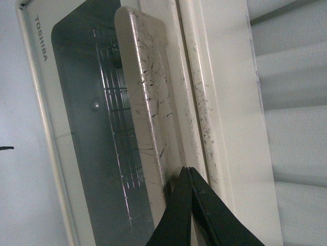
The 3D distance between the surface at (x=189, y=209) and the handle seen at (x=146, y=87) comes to 5 cm.
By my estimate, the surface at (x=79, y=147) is 19 cm from the camera.
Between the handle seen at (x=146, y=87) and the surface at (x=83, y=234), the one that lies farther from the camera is the surface at (x=83, y=234).
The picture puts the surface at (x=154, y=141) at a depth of 9 cm.
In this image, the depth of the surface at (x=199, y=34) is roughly 11 cm.
